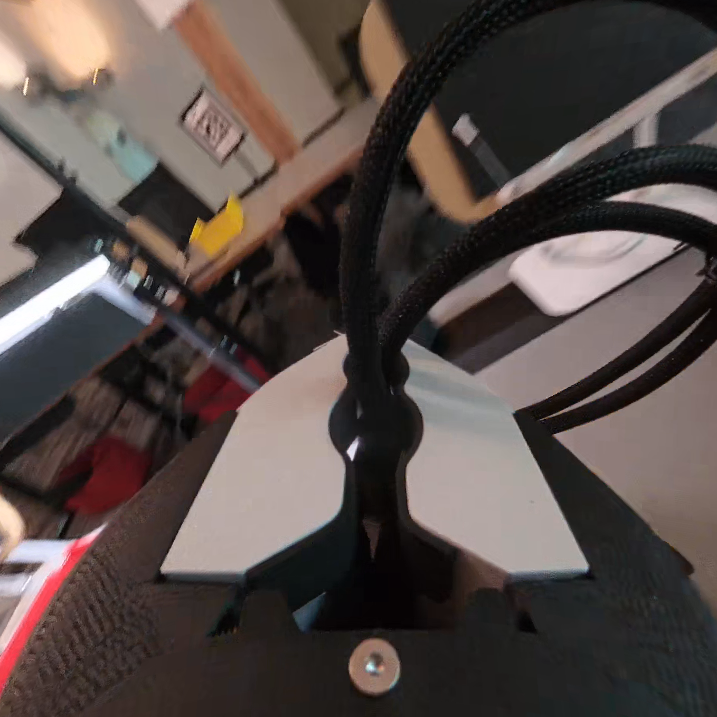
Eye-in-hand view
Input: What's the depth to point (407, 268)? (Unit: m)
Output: 2.331 meters
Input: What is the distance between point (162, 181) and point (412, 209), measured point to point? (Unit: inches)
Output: 63.4 inches
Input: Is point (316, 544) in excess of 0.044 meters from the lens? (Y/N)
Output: Y
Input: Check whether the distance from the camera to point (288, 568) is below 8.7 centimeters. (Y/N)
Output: Y
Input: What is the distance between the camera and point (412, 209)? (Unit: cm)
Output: 282.8 centimeters
